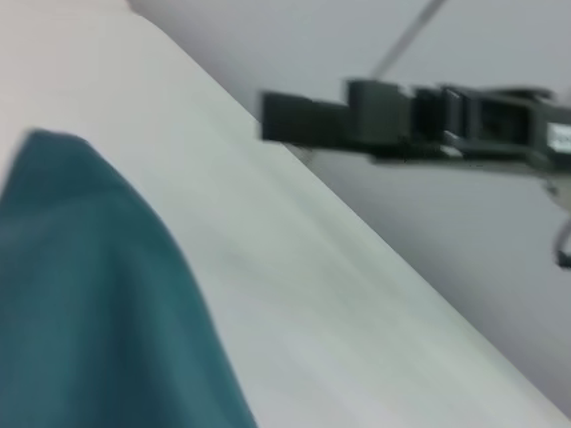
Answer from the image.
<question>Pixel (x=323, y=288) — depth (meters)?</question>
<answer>~0.548 m</answer>
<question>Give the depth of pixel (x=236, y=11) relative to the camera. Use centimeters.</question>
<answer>~76.7 cm</answer>
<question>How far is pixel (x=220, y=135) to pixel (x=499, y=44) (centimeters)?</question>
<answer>~25.7 cm</answer>
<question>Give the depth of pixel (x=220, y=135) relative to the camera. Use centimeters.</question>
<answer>~64.6 cm</answer>
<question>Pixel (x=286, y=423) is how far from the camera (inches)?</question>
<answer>~15.3 in</answer>
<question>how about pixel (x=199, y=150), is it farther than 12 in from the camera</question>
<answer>yes</answer>
